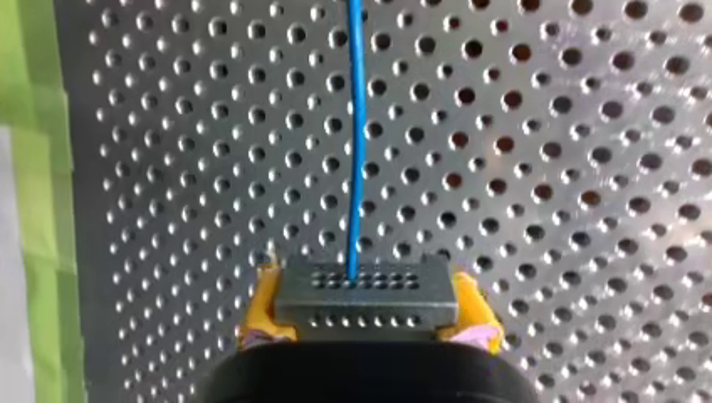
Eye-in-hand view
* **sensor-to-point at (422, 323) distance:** 0.113 meters
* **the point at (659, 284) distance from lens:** 0.231 meters
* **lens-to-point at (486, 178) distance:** 0.235 meters
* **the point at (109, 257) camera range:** 0.306 meters
